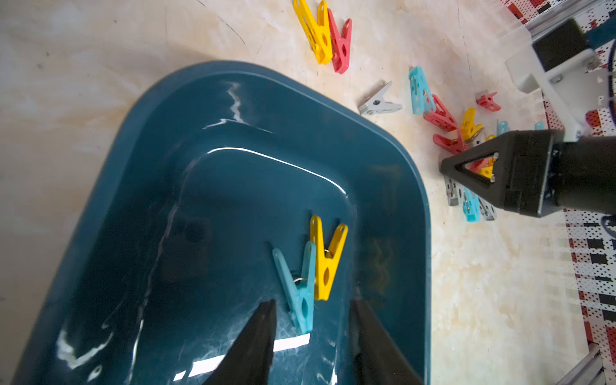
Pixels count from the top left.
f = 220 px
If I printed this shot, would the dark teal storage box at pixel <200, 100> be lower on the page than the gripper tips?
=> No.
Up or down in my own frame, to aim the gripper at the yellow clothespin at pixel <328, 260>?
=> To aim directly at the yellow clothespin at pixel <328, 260>, the end effector must shift, in its own frame, down.
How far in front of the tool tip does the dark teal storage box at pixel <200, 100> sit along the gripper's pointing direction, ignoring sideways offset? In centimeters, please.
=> 4 cm in the pointing direction.
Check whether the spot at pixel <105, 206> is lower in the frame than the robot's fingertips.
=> No.
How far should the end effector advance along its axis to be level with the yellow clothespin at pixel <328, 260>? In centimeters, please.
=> 6 cm along the approach axis.
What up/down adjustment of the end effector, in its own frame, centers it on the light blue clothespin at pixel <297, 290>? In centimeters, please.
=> It's 3 cm down in the gripper's frame.
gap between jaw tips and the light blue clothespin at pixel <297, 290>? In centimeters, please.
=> 5 cm.
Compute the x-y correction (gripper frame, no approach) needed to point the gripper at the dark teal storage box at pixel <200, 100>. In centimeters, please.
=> The gripper should go 5 cm left and 8 cm up.
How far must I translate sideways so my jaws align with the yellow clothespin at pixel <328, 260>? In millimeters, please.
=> Estimate: 13 mm right.
